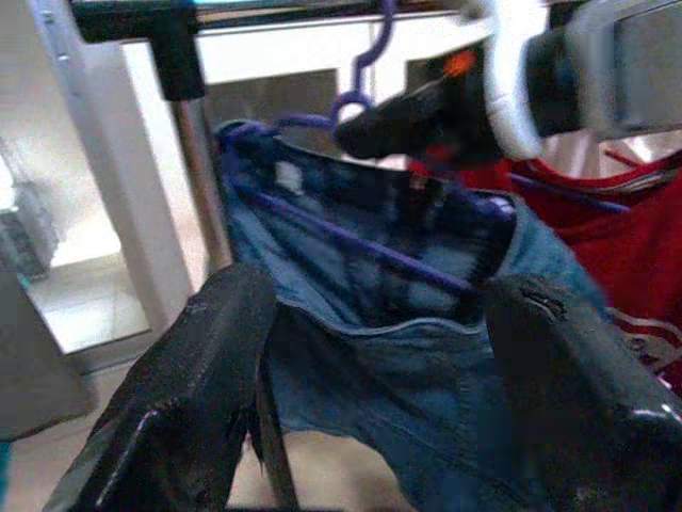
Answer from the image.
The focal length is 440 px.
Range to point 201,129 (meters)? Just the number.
0.239
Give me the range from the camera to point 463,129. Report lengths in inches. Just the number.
8.6
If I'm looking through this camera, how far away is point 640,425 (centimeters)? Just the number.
5.7
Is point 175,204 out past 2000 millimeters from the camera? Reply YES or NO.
NO
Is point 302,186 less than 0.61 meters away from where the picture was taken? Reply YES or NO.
YES
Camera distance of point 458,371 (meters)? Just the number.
0.270
